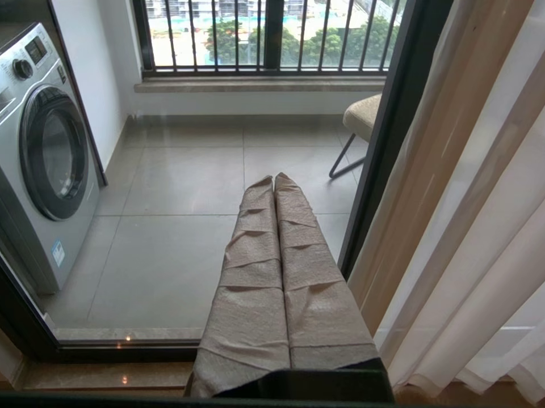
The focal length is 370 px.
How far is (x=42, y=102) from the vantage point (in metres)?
1.143

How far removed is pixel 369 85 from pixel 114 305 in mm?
1812

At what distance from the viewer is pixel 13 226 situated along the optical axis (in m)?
1.077

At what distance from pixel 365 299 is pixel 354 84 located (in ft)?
5.755

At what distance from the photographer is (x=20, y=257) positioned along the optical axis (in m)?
1.162

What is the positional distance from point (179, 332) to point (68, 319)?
0.426 m

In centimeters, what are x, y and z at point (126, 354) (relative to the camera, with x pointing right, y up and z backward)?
(-49.0, -50.7, -117.1)

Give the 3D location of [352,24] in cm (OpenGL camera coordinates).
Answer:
(44.8, 101.1, -208.6)

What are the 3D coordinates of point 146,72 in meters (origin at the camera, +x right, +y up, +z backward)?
(-0.751, 0.781, -2.107)

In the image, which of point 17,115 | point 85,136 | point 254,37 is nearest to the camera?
point 17,115

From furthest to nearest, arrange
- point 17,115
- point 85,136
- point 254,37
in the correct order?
1. point 254,37
2. point 85,136
3. point 17,115

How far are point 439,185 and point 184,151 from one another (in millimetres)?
1693

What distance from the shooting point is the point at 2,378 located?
1.001 metres

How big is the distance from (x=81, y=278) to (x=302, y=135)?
4.735ft

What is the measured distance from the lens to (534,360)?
114.4 centimetres

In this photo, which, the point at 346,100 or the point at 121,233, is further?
the point at 346,100

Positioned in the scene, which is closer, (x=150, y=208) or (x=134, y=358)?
(x=134, y=358)

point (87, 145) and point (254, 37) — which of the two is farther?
point (254, 37)

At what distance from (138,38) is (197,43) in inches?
13.13

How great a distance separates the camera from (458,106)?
0.457 m

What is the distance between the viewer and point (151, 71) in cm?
211.9

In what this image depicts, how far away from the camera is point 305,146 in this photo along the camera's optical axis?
2.145m

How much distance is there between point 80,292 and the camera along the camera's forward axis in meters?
1.367
